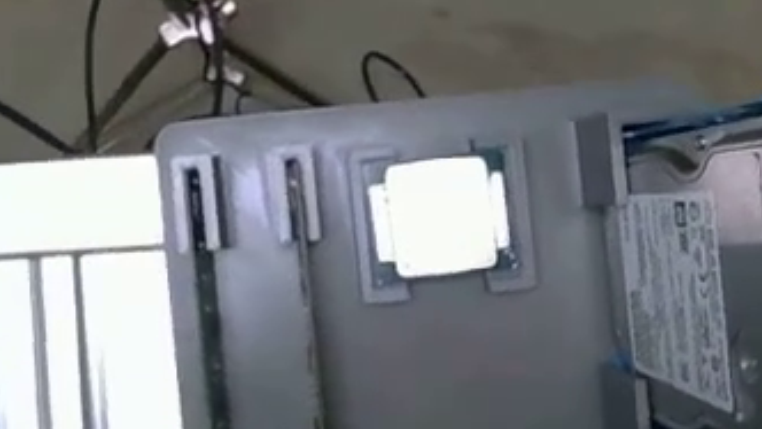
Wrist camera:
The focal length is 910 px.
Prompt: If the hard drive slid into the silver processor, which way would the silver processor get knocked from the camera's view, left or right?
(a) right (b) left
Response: b

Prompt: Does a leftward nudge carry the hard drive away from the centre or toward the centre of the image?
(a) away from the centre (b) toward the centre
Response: b

